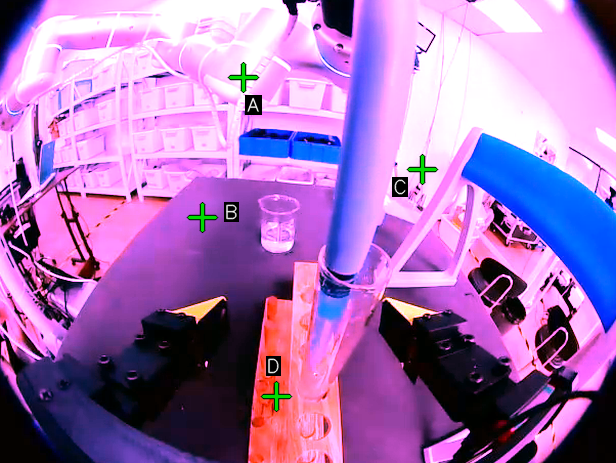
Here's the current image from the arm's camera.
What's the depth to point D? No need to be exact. Approx. 6 in.
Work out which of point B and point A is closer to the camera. Point A.
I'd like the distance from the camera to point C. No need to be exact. Approx. 89 in.
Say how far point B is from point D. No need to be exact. Approx. 15 in.
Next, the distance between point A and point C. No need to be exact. Approx. 101 in.
